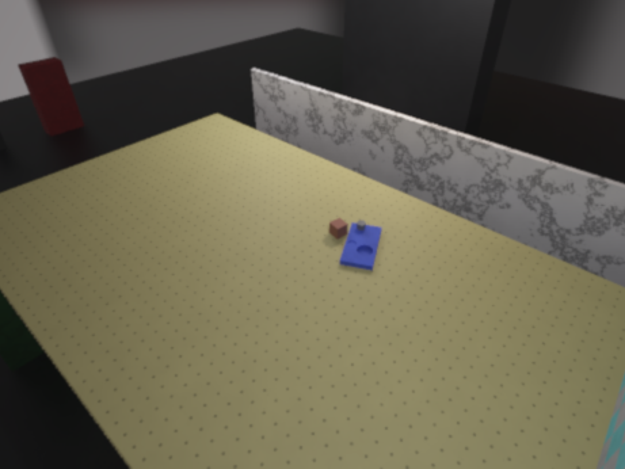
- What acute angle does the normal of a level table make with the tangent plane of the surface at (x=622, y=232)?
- 0°
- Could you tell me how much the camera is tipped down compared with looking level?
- 39°
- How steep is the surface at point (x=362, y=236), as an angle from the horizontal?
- 1°
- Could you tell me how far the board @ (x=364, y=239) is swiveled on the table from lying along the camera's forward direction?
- 16°
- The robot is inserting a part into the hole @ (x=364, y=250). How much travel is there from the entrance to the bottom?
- 11 millimeters
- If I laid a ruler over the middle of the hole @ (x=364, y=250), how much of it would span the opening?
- 41 millimeters
